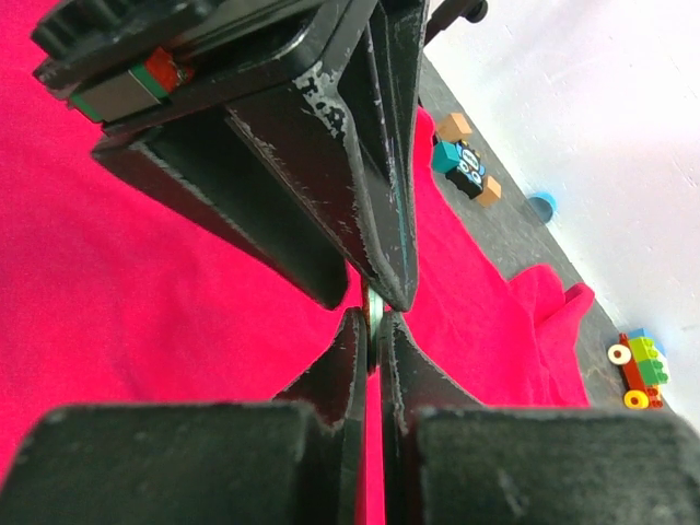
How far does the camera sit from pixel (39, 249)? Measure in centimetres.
The depth of pixel (39, 249) is 24.7cm.
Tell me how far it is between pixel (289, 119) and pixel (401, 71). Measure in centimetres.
Between pixel (289, 119) and pixel (401, 71), the distance is 5.5cm.
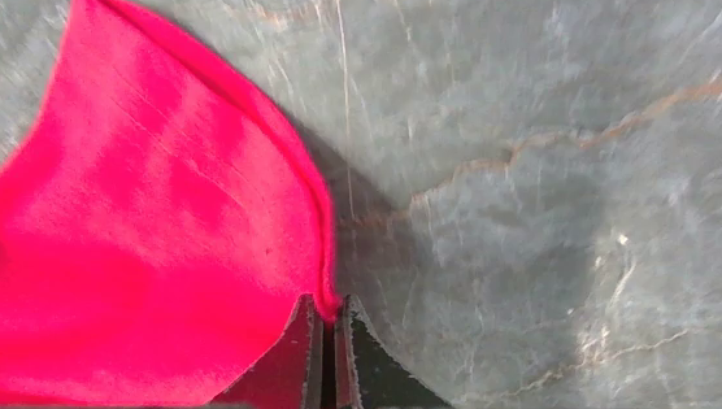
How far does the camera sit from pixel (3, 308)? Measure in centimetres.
The depth of pixel (3, 308) is 16.5cm.
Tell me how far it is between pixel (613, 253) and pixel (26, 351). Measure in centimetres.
Between pixel (613, 253) and pixel (26, 351), the distance is 17.4cm.
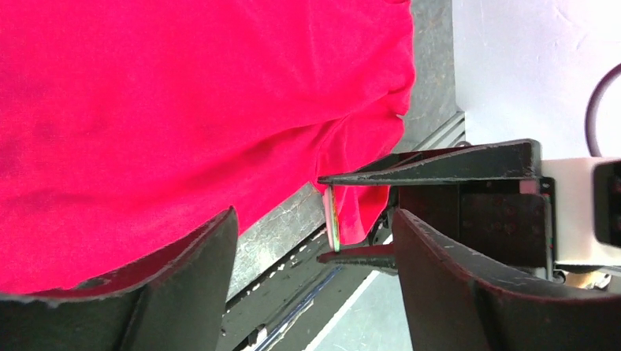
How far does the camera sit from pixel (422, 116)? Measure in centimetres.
The depth of pixel (422, 116) is 55.1cm.
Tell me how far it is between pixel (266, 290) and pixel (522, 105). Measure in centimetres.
Between pixel (266, 290) and pixel (522, 105), the distance is 58.7cm.
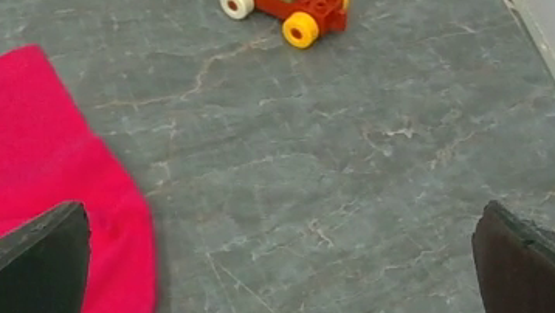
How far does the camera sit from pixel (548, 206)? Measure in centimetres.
The depth of pixel (548, 206) is 44.1cm.
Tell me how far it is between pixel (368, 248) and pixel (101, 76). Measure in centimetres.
Between pixel (368, 248) and pixel (101, 76), the distance is 24.7cm.
